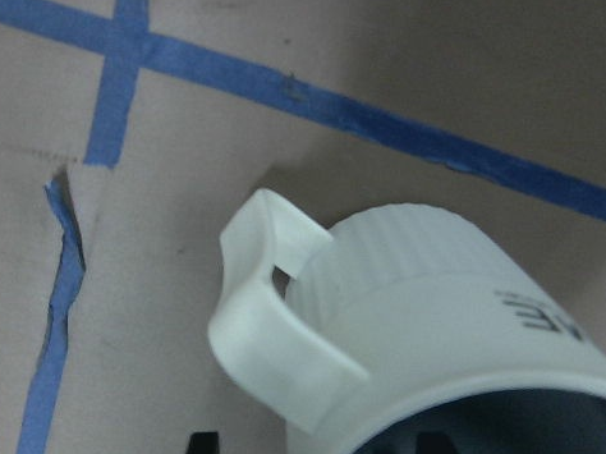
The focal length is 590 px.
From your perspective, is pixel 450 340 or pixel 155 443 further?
pixel 155 443

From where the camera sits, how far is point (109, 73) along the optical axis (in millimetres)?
170

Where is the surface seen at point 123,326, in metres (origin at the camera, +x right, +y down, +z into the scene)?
(-0.062, 0.034, 0.200)

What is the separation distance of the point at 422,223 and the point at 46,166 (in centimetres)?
11.4

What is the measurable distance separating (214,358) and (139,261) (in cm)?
4.5

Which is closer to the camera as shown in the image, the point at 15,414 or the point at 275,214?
the point at 275,214

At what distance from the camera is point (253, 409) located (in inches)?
8.56

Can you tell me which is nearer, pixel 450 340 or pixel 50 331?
pixel 450 340

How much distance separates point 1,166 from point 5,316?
0.053 meters

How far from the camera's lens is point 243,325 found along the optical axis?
0.115 m

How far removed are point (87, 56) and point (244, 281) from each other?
9.1 cm

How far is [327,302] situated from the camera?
14.6cm

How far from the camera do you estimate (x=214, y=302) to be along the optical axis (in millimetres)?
199

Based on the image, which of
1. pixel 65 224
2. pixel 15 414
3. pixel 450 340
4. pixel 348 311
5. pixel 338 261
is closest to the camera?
pixel 450 340

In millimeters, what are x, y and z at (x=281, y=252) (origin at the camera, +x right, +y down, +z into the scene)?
(-6, 8, 180)

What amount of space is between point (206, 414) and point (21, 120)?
12.0 cm

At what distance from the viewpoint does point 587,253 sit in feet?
0.667

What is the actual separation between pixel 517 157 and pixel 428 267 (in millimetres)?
65

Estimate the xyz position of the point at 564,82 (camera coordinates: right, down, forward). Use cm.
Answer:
(7.7, -4.2, 18.1)

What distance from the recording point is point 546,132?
0.611ft

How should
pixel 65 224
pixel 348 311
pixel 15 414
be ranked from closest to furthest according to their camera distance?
pixel 348 311 < pixel 65 224 < pixel 15 414

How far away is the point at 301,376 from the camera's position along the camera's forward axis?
0.374 ft

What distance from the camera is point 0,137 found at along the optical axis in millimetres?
173
